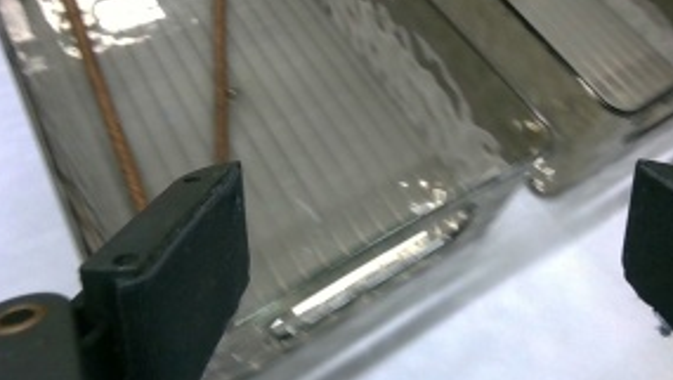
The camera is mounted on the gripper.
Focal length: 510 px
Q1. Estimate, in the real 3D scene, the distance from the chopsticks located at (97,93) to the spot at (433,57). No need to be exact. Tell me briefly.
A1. Close to 6 inches.

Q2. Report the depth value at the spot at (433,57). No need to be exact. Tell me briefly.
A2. Roughly 9 inches from the viewpoint.

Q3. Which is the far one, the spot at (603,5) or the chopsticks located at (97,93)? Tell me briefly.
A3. I think the spot at (603,5).

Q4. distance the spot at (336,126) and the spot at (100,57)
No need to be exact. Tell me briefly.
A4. 5 inches

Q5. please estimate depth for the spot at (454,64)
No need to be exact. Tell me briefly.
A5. Looks like 8 inches.

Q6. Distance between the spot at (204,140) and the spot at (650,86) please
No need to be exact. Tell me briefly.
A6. Just about 10 inches.

